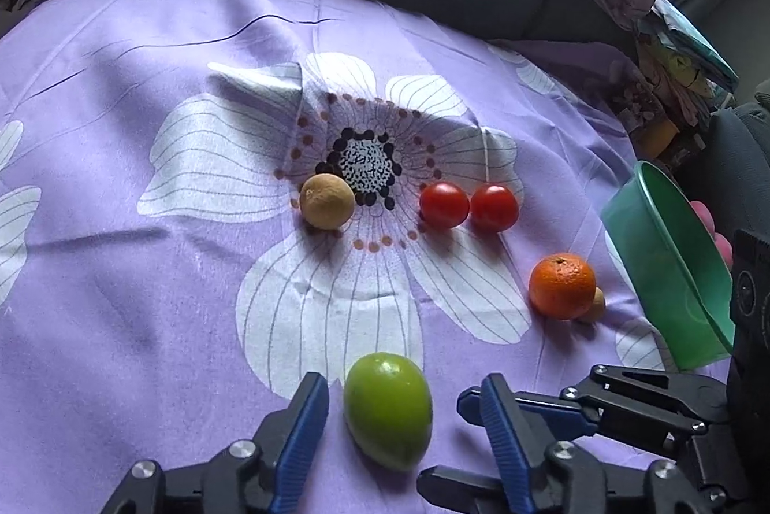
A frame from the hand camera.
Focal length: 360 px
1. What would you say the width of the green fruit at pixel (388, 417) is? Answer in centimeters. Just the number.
3.2
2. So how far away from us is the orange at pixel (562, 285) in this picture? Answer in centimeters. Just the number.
19.1
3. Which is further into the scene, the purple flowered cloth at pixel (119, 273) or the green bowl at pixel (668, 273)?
green bowl
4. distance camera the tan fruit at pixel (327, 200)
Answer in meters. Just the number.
0.158
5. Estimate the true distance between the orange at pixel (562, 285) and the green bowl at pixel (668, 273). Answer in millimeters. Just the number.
101
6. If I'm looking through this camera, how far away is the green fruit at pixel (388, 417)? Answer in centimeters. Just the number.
11.5
